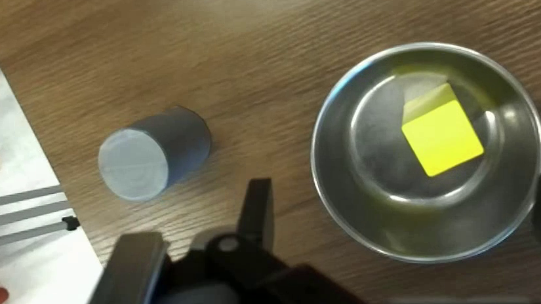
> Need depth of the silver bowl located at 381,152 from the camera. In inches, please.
12.0 inches
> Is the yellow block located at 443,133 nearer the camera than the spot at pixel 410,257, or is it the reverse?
the yellow block located at 443,133
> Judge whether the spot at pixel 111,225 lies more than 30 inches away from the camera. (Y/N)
N
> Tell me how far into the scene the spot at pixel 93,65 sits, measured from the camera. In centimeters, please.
35.2 centimeters
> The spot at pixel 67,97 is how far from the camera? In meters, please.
0.365 meters
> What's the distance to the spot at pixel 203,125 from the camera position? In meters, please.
0.335 meters
